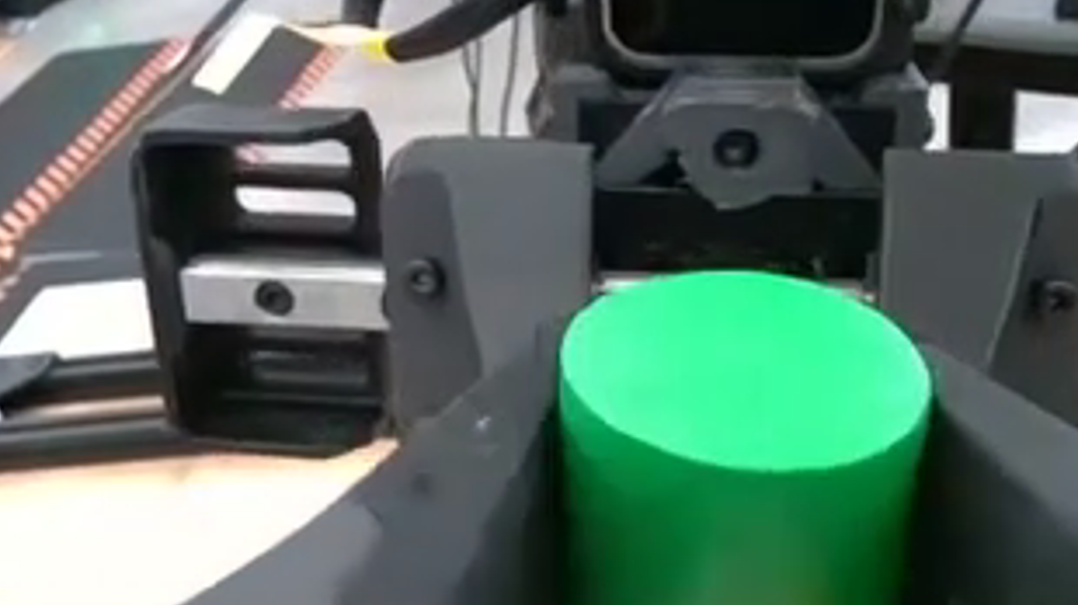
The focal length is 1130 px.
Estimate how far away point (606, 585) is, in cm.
8.9
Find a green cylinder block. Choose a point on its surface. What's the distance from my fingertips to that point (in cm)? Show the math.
Where the fingertips would meet: pixel (719, 421), depth ≈ 11.0 cm
Green cylinder block: pixel (738, 380), depth ≈ 8.9 cm
Forward = object depth − fingertip depth = 8.9 − 11.0 = -2.1 cm
Right of the fingertips ≈ 0.0 cm
Down from the fingertips ≈ -0.7 cm
Total distance = √(forward² + right² + down²) = √((-2.1)² + 0.0² + (-0.7)²) = 2.2 cm
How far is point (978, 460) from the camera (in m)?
0.083
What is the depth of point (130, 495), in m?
0.555
